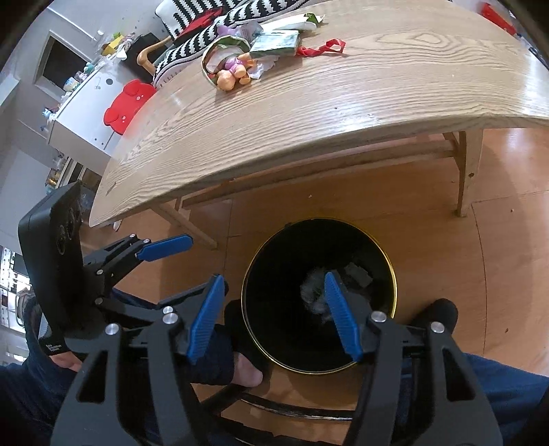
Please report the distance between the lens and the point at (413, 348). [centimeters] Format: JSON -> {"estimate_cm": 5.9}
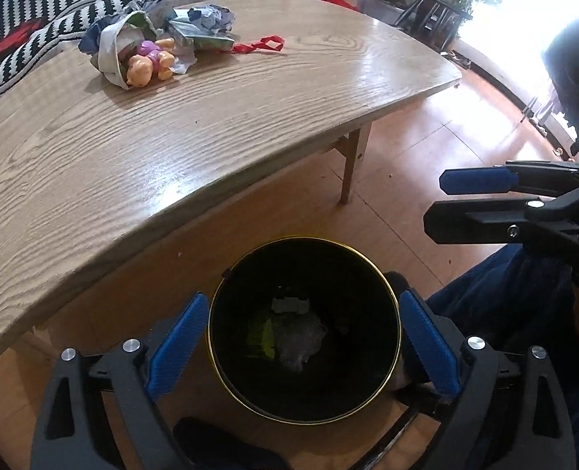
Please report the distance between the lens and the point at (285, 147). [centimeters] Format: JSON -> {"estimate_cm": 15.5}
